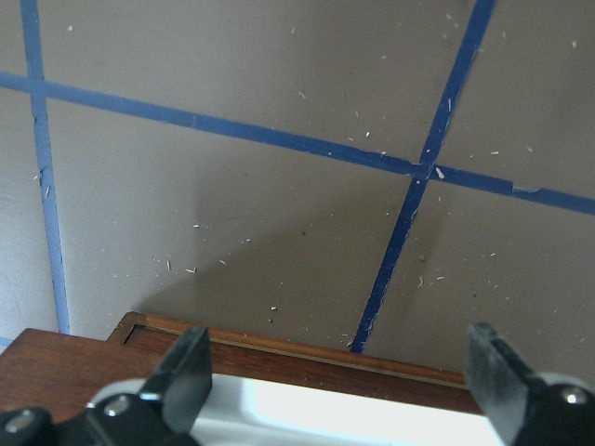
Q1. For the log: distance between the surface at (260,263) and the surface at (65,201)? (in inches) Reply in plain English.
A1. It comes to 6 in.

Q2. Give me the depth of the surface at (446,32). (in inches) Reply in plain English.
A2. Close to 9 in.

Q3. So how far away from us is the surface at (27,148) in this picture? (in inches) Reply in plain English.
A3. The surface at (27,148) sits about 11 in away.

Q4. From the camera, how far is the surface at (65,201)? (in inches) Reply in plain English.
A4. 12 in.

Q5. Check: the surface at (260,263) nearer than 20 in to camera?
A5. Yes

Q6. Range to the surface at (316,150)? (in inches) Reply in plain English.
A6. It's about 10 in away.

Q7. Please tell me the depth of the surface at (387,129) as seen from the camera. (in inches) Reply in plain English.
A7. Around 10 in.

